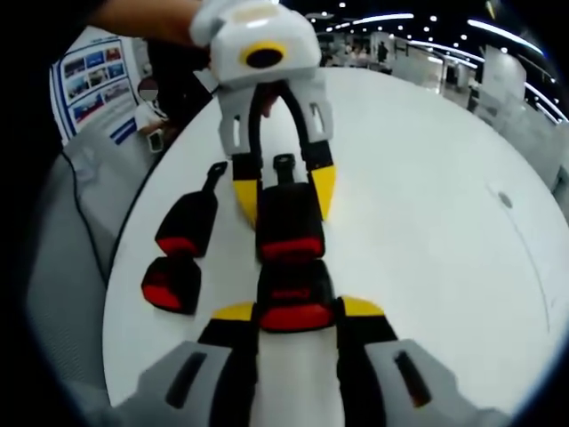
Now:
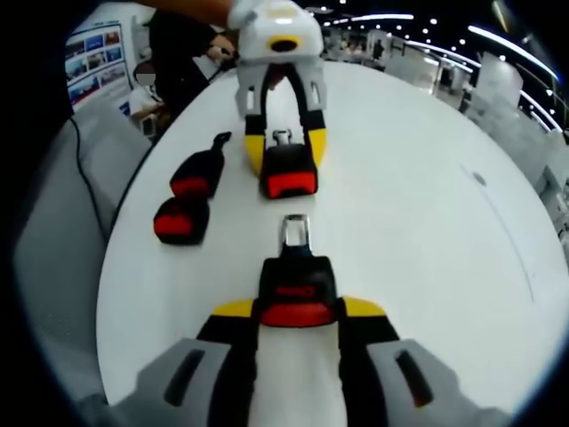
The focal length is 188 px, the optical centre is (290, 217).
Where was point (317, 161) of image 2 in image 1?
[324, 206]
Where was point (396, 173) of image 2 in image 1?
[419, 211]
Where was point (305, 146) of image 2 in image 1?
[309, 186]
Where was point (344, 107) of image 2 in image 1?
[354, 121]
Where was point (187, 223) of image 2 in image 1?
[175, 298]
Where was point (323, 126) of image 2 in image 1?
[329, 162]
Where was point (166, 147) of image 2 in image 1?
[161, 179]
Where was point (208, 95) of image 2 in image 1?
[208, 112]
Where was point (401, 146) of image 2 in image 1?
[421, 169]
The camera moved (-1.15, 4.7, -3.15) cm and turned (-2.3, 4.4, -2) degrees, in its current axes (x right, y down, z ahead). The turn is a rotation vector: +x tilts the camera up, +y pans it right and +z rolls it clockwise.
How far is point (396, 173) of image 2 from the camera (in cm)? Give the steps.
In image 1: (419, 211)
Lens distortion: too large to triangulate
Depth by eye: about 20.9 cm
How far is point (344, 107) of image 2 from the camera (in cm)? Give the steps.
In image 1: (354, 121)
Lens distortion: too large to triangulate
Depth by eye: about 35.3 cm
